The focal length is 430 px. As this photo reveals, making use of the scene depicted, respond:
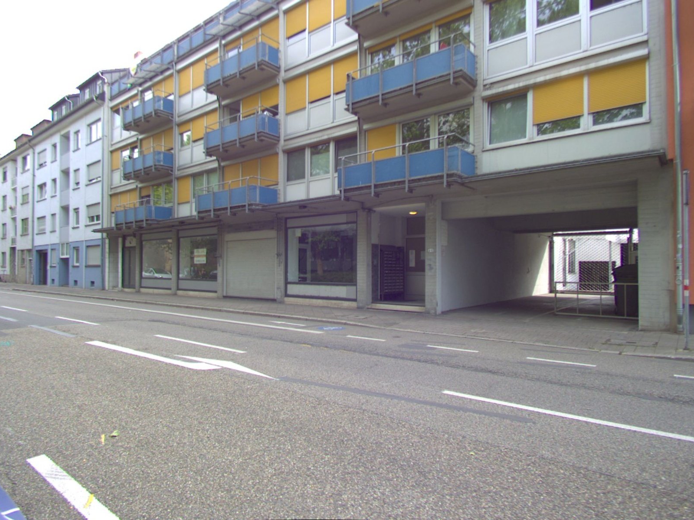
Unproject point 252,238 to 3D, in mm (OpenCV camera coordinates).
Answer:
(-4049, -907, 18322)

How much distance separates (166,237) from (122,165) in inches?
202

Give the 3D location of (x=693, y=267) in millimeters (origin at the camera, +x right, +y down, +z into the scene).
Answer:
(6165, 131, 8153)

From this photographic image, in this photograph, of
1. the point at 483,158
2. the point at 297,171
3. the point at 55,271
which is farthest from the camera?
the point at 55,271

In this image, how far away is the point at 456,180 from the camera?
37.4ft

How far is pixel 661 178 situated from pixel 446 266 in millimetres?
5737

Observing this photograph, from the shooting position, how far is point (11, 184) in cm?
4130

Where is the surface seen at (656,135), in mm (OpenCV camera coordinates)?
(6786, -2662, 9999)

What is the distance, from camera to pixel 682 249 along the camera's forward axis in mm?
9354

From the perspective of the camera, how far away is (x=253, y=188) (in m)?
16.2

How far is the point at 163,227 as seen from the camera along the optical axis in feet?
74.3

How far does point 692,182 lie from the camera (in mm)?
9461

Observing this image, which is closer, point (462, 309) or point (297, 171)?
point (462, 309)

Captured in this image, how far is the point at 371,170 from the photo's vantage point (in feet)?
42.2

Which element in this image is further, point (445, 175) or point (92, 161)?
point (92, 161)

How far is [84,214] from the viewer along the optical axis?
1154 inches

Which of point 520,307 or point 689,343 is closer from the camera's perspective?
point 689,343

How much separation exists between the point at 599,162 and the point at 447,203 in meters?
4.41

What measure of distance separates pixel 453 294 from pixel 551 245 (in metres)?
12.8

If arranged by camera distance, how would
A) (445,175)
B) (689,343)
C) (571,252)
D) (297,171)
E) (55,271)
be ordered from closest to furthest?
(689,343) < (445,175) < (297,171) < (571,252) < (55,271)

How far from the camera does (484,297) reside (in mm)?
16297

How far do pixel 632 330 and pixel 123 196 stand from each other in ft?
85.8

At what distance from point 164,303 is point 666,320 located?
57.7 feet
